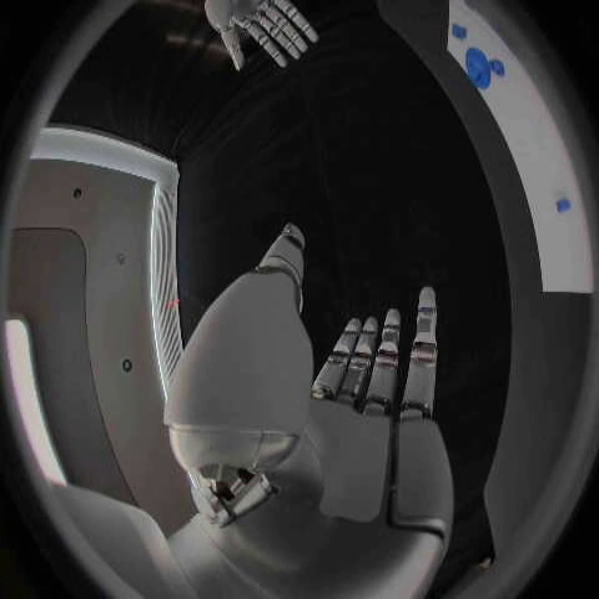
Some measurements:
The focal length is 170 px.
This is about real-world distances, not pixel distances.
The straight-line distance between the point at (313, 225) and the point at (266, 111) is 79 cm.
Measured from the camera, the point at (214, 186) sits behind the point at (266, 111) by 20 cm.
Looking through the camera, the point at (187, 277) is about 113 cm away.
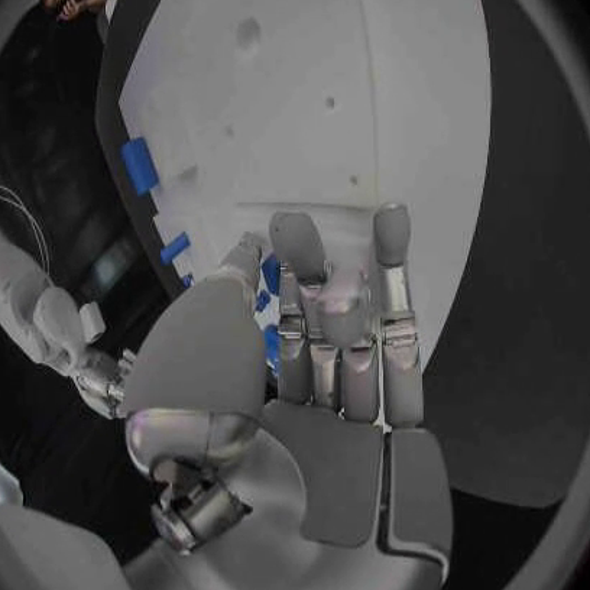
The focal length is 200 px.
The straight-line distance between the point at (263, 114) and the point at (441, 164) is 9 cm.
Measured from the camera, the point at (263, 207) sits behind the point at (441, 164) by 7 cm.
Looking through the camera, the point at (443, 203) is about 7 cm away.
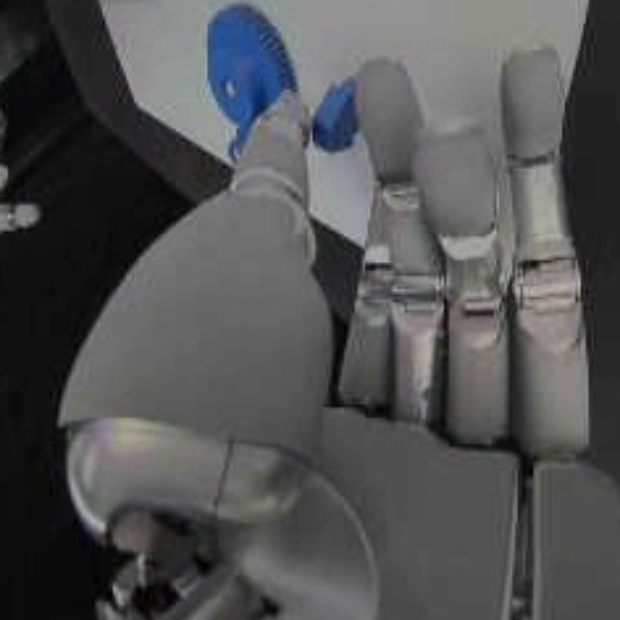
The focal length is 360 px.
The straight-line distance between the point at (130, 114) and the point at (350, 9) is 35 cm.
Measured from the camera, the point at (32, 332) sits behind the point at (332, 250) by 53 cm.
Looking through the camera, the point at (595, 382) is about 16 cm away.
